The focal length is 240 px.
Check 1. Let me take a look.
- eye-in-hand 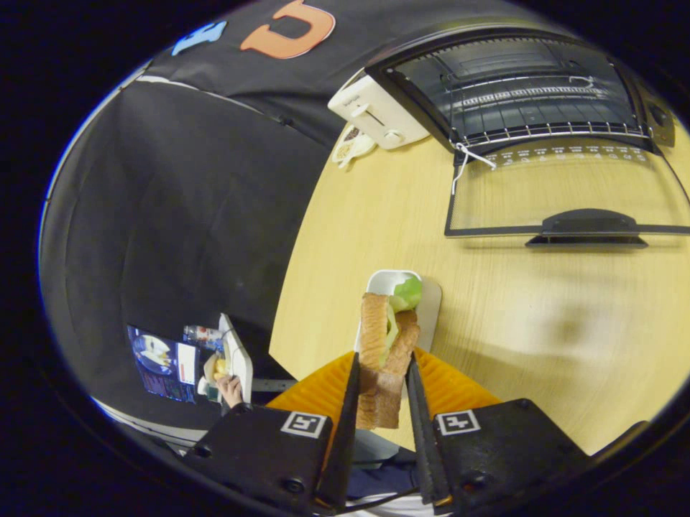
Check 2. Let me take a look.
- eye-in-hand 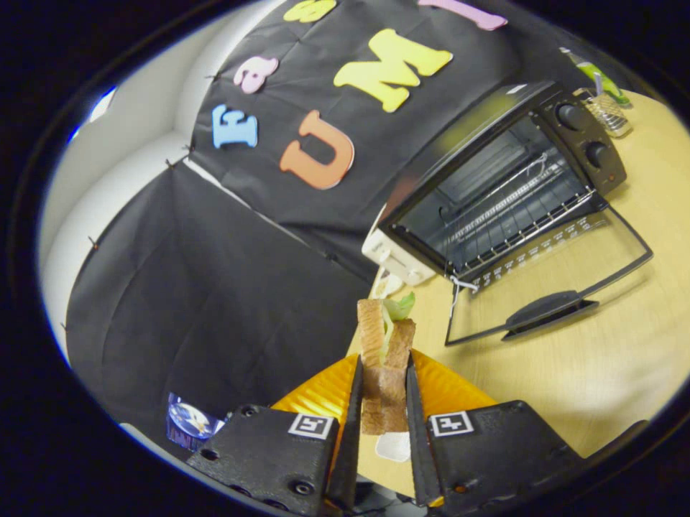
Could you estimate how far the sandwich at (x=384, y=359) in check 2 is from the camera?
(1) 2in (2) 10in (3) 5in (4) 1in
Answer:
3
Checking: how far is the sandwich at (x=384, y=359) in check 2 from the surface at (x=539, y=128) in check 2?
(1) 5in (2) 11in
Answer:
2
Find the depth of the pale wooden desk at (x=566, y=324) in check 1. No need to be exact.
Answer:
5in
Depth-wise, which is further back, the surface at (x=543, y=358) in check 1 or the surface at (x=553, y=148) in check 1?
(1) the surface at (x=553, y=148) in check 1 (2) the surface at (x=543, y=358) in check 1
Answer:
1
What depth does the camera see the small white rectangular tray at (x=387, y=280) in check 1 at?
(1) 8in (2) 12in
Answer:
2
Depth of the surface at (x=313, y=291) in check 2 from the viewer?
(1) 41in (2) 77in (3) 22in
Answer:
1
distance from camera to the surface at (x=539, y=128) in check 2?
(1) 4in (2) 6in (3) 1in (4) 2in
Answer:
2
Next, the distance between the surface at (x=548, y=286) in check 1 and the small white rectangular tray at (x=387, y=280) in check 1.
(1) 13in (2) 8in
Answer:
2
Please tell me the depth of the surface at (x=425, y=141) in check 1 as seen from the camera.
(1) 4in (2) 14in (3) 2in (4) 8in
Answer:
2
